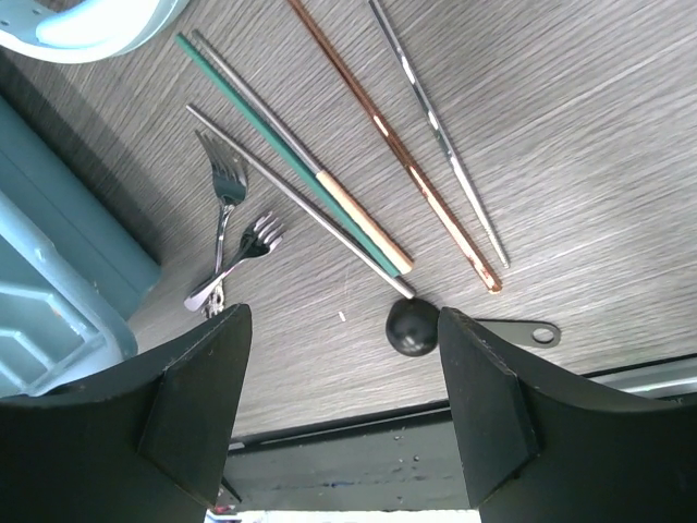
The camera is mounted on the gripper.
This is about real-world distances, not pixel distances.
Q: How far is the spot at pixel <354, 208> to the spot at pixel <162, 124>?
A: 5.6in
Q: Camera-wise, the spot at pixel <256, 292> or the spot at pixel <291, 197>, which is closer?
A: the spot at pixel <291, 197>
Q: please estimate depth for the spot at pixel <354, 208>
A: 9.9in
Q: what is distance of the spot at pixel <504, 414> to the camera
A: 3.3in
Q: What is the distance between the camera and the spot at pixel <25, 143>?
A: 11.9in
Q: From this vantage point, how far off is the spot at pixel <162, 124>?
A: 11.0in
